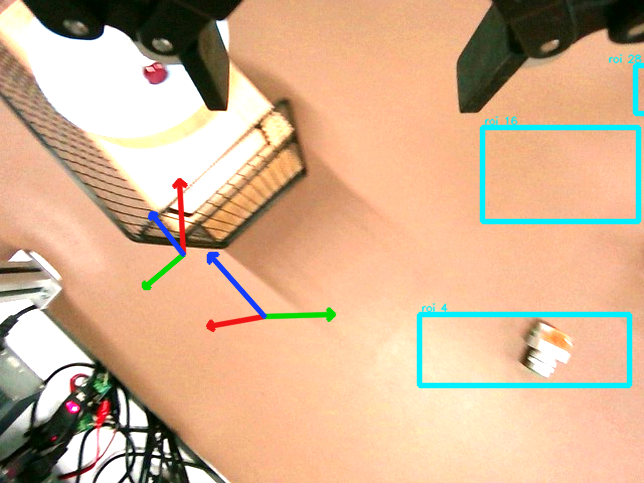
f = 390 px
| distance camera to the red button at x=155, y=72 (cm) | 35.8 |
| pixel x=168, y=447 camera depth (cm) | 51.9 |
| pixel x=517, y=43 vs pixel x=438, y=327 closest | pixel x=517, y=43 |
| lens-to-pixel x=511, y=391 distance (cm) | 52.0 |
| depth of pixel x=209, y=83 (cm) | 12.7 |
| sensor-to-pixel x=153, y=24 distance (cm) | 9.6 |
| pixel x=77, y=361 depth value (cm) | 53.7 |
